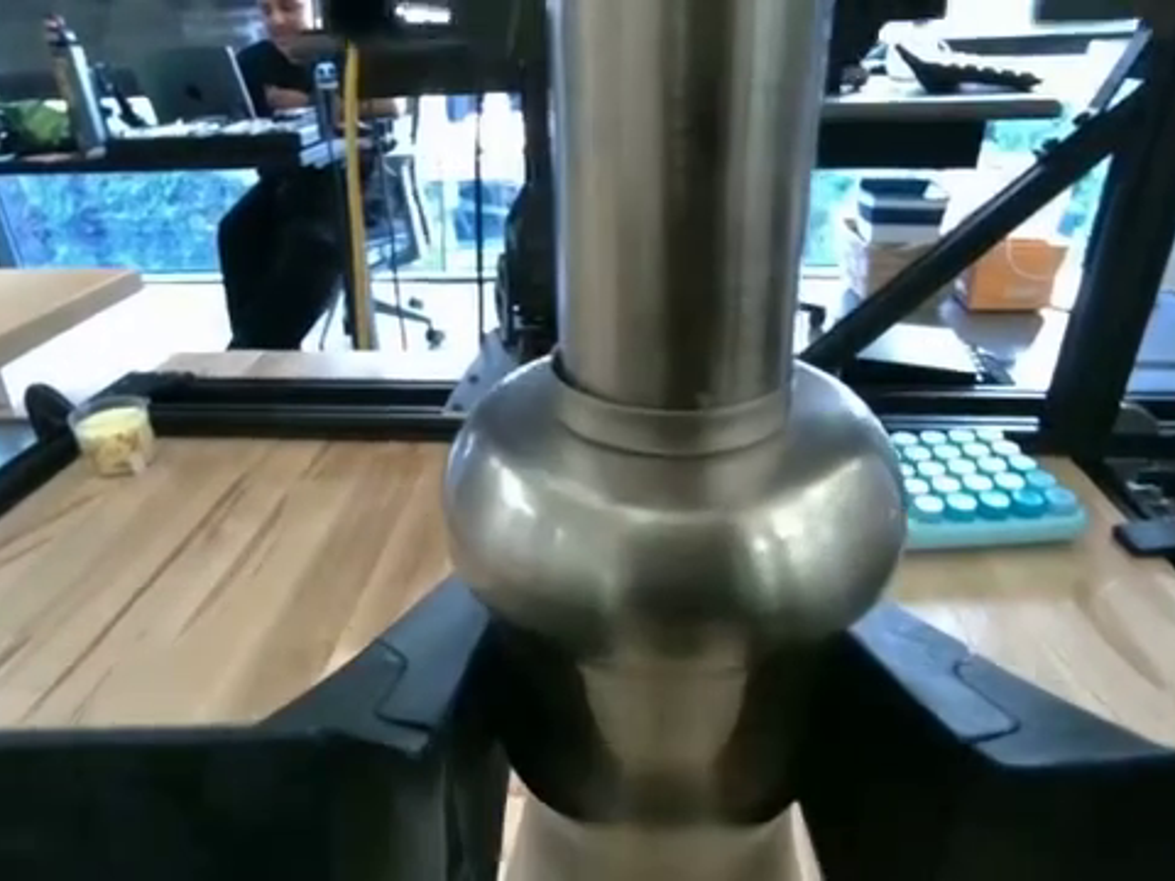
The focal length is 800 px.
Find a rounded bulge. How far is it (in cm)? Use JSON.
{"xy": [662, 561], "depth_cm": 6.4}
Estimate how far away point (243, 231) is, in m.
2.244
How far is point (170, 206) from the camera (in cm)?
286.7
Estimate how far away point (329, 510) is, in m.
0.535
